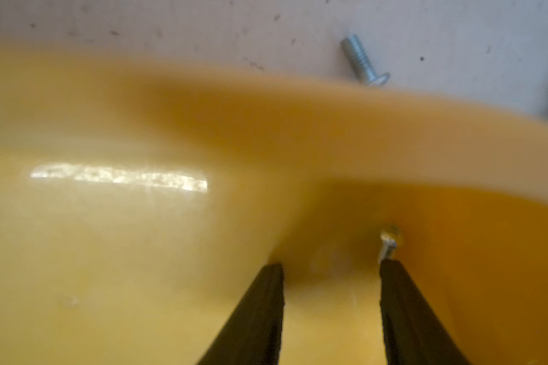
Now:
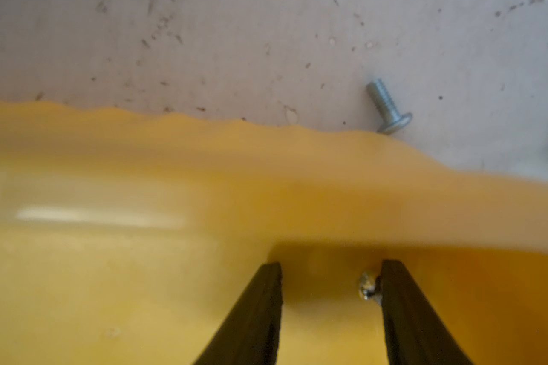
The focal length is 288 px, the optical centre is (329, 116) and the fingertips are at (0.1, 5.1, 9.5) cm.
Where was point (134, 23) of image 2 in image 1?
out of view
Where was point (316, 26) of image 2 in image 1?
out of view
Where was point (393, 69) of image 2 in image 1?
[371, 25]
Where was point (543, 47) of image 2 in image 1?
[534, 6]
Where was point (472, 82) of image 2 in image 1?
[456, 42]
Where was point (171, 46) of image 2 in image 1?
out of view
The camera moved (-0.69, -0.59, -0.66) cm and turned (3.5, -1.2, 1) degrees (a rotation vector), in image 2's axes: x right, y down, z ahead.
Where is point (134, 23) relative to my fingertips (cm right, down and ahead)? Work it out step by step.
In image 1: out of view, so can't triangulate
Depth ≈ 8.1 cm
Right of the camera = (x − centre x) × depth / focal length = (134 − 329) × 8.1 / 288 = -5.5 cm
Down from the camera = (y − centre y) × depth / focal length = (23 − 116) × 8.1 / 288 = -2.6 cm
Offset = (right, down, depth) − fingertips = (-5.5, -2.6, 8.1) − (0.1, 5.1, 9.5) = (-5.6, -7.7, -1.4) cm
If I closed now, would that point be between the fingertips? no
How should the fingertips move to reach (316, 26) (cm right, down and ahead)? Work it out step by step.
In image 1: out of view, so can't triangulate
Depth ≈ 8.7 cm
Right of the camera = (x − centre x) × depth / focal length = (316 − 329) × 8.7 / 288 = -0.4 cm
Down from the camera = (y − centre y) × depth / focal length = (26 − 116) × 8.7 / 288 = -2.7 cm
Offset = (right, down, depth) − fingertips = (-0.4, -2.7, 8.7) − (0.1, 5.1, 9.5) = (-0.5, -7.8, -0.8) cm
If I closed now, would that point be between the fingertips? no
